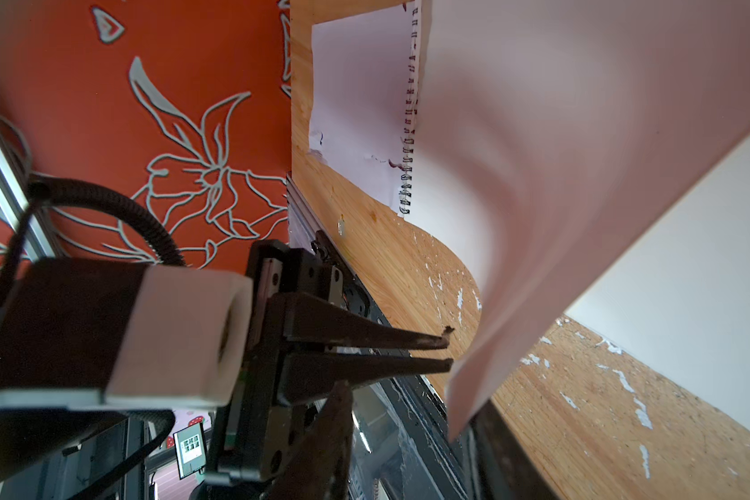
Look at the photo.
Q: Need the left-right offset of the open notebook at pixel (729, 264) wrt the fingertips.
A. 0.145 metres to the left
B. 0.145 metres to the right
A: B
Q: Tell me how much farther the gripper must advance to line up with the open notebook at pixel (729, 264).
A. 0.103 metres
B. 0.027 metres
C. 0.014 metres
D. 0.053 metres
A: D
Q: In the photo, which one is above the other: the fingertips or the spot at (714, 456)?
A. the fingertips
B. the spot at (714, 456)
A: A
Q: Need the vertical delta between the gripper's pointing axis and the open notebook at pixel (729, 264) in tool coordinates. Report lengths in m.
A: 0.012 metres up
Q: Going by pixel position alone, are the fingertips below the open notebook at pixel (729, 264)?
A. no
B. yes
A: B
